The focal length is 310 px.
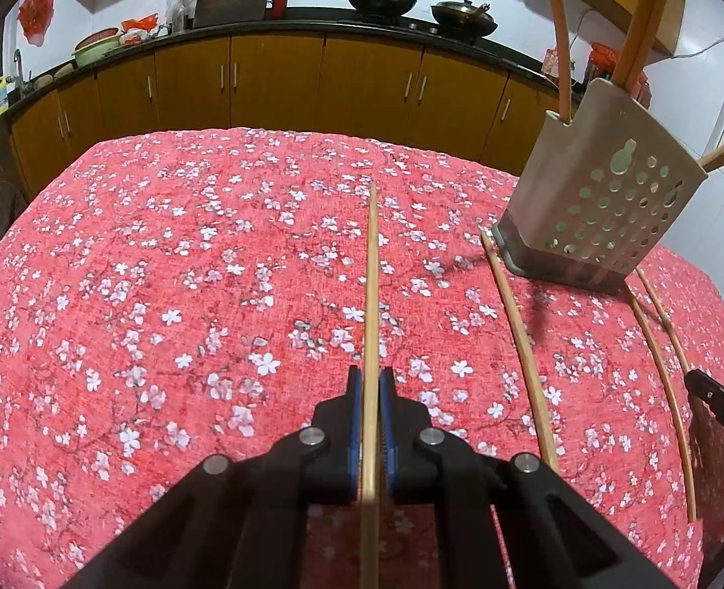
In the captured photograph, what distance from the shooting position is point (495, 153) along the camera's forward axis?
4.105 ft

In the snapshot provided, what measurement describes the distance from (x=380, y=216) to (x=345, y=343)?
0.106m

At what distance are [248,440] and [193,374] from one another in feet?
0.130

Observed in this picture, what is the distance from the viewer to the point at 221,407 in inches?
4.44

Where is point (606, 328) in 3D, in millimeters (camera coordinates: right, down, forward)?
(184, 25, 179)

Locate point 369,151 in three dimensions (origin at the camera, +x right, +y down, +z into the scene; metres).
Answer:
(0.007, -0.142, 0.282)

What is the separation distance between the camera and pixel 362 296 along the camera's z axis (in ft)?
0.536

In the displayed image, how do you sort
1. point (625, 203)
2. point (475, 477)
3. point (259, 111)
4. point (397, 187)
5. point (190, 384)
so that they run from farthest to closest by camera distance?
1. point (259, 111)
2. point (397, 187)
3. point (625, 203)
4. point (190, 384)
5. point (475, 477)

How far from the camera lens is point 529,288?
0.626 feet

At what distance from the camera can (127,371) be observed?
112 mm

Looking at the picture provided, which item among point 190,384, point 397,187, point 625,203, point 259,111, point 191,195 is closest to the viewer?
point 190,384

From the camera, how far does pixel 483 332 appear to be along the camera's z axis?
0.160 m

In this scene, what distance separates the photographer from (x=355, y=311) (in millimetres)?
156

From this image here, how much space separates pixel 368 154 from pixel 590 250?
213 mm

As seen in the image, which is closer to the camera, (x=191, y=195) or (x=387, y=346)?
(x=387, y=346)

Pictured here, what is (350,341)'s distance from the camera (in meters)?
0.144

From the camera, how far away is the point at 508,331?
6.42 inches

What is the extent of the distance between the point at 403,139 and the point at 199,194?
1231 millimetres

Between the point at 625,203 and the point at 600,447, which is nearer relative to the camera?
the point at 600,447

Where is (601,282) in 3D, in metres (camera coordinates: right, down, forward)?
(0.200, -0.011, 0.201)

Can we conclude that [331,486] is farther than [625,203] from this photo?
No

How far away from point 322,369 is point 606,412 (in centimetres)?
17.0

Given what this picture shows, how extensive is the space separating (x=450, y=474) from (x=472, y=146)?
146.1 cm
